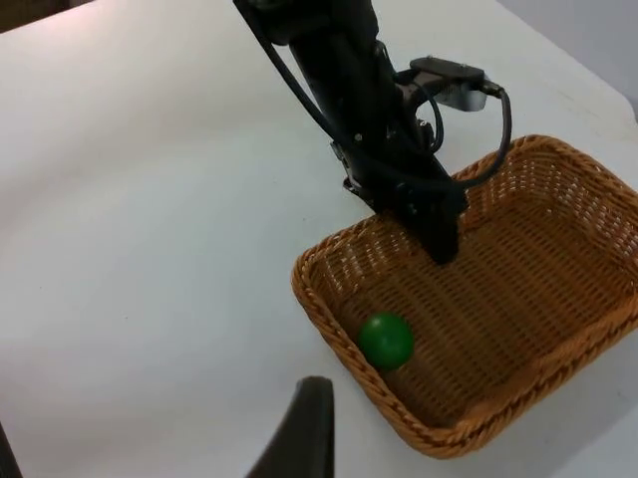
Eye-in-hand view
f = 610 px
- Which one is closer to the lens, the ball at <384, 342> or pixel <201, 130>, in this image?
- the ball at <384, 342>
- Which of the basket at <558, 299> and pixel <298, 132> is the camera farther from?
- pixel <298, 132>
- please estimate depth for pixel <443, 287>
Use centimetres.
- 53.2 centimetres
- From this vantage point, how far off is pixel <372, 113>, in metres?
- 0.432 metres
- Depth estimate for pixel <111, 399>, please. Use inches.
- 18.9 inches
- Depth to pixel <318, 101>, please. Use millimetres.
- 436 millimetres
